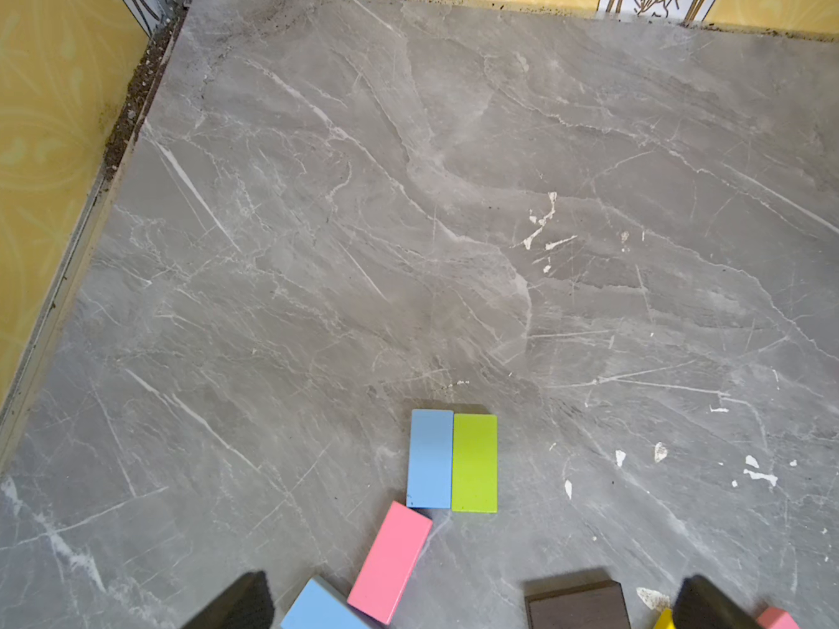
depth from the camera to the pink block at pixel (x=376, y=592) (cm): 25.2
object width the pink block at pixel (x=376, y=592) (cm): 2.8
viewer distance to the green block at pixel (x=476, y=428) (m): 0.285
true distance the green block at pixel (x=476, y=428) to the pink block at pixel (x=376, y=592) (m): 0.112
